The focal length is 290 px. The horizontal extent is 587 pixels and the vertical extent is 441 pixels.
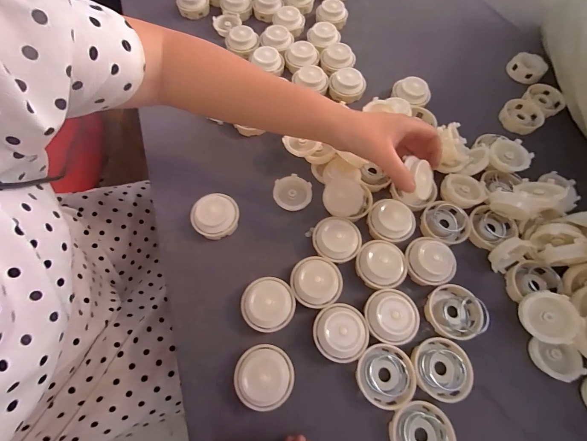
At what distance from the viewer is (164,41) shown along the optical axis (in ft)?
0.971

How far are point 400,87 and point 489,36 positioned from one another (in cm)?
26.3

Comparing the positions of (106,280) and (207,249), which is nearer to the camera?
(207,249)

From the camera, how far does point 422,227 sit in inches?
16.30

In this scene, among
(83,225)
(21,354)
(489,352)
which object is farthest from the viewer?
(83,225)

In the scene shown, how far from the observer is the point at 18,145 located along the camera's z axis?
0.717ft

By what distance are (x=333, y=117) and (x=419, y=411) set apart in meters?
0.332

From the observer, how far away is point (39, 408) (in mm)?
358

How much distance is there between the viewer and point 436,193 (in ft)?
1.383

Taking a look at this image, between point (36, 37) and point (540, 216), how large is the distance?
22.39 inches

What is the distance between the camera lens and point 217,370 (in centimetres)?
34.0

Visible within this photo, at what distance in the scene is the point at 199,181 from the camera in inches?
17.25

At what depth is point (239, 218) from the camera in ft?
1.352

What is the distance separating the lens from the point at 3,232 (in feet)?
0.746

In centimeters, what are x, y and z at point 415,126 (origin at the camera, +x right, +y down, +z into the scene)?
(13.1, -10.1, 31.4)

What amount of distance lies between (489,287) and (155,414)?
506 mm

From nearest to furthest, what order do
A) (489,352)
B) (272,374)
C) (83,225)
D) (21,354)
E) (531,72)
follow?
(21,354) < (272,374) < (489,352) < (83,225) < (531,72)

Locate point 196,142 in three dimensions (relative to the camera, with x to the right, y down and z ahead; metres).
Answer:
(-0.157, -0.126, 0.472)

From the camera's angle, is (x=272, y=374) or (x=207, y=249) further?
(x=207, y=249)

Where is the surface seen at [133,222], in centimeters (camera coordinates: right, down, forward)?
(-30.1, 0.4, 54.7)

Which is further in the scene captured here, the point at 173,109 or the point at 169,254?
the point at 173,109

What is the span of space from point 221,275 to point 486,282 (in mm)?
355

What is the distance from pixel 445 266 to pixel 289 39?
483mm
